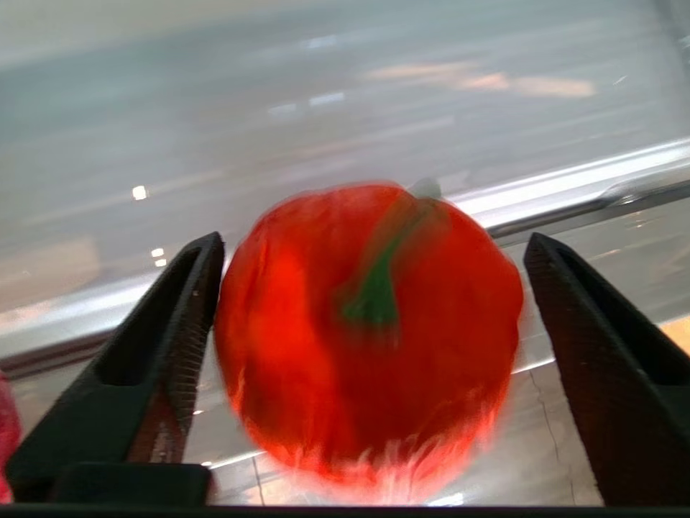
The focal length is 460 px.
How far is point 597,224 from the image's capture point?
23.0cm

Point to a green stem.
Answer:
(374, 304)

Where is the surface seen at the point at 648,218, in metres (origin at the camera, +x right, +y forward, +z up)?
(0.151, 0.232, 0.020)

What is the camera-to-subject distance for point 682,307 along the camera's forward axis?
22.4 centimetres

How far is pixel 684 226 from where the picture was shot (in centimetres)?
23.2

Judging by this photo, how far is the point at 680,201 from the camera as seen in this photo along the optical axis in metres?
0.234

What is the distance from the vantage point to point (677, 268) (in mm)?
228

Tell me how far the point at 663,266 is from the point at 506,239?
0.081m

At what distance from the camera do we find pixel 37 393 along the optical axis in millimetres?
193

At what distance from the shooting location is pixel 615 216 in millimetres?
232

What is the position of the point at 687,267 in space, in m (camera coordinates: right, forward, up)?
(0.168, 0.229, -0.004)

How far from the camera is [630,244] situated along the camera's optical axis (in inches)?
9.03
